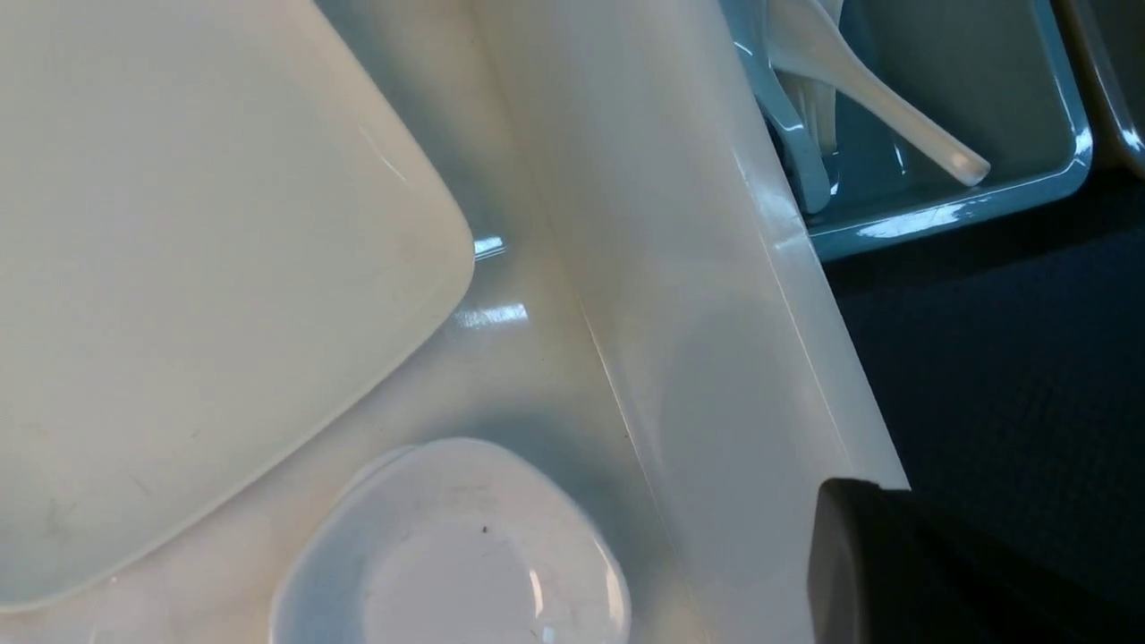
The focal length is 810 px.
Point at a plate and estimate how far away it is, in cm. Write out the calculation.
Pixel: (454, 555)
Endpoints: (310, 541), (602, 541)
Apparent size = 602 - 310 = 292 px
Real size ≈ 11.4 cm
Depth = focal length × real size / apparent size = 810 × 11.4 / 292 = 31.6 cm
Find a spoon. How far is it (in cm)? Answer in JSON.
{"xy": [809, 52], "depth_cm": 41.4}
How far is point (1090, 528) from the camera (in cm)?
46.7
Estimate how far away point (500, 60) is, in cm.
38.3
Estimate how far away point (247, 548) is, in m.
0.33
